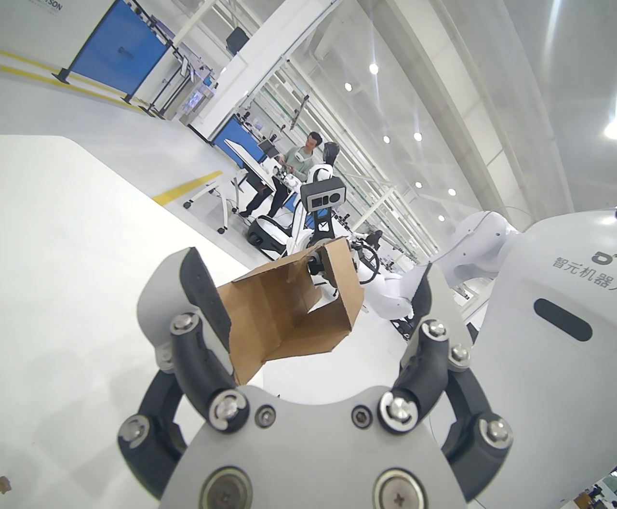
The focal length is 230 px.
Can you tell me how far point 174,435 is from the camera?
6.9 centimetres

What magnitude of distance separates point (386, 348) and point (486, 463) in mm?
4045

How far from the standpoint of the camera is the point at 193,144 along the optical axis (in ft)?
13.897

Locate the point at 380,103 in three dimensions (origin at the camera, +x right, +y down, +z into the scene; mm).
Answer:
(1286, -2947, 4420)

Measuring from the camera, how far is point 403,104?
4285 millimetres

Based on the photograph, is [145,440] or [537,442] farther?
[537,442]

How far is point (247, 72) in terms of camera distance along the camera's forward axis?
3894mm

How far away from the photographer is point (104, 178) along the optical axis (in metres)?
0.480

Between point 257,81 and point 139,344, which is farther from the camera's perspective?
point 257,81

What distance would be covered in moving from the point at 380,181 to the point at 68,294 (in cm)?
604.8

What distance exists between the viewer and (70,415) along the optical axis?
0.184 meters

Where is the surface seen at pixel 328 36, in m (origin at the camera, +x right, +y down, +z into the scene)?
(0.241, -3.901, 3.946)

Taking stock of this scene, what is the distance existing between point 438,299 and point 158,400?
4.35 inches

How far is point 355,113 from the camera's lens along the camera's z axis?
4.916m

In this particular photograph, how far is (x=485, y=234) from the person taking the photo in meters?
0.427

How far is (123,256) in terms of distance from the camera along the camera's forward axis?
37.1 centimetres

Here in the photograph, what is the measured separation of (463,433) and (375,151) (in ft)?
19.697

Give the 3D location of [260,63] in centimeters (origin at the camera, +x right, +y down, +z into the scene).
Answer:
(-94.6, -327.9, 383.3)

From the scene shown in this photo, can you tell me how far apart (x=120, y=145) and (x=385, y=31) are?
13.563ft

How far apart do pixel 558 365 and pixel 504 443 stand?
0.987ft

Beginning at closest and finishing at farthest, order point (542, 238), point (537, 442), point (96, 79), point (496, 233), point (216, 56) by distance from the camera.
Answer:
point (537, 442) < point (542, 238) < point (496, 233) < point (96, 79) < point (216, 56)

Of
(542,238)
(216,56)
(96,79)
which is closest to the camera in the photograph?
(542,238)
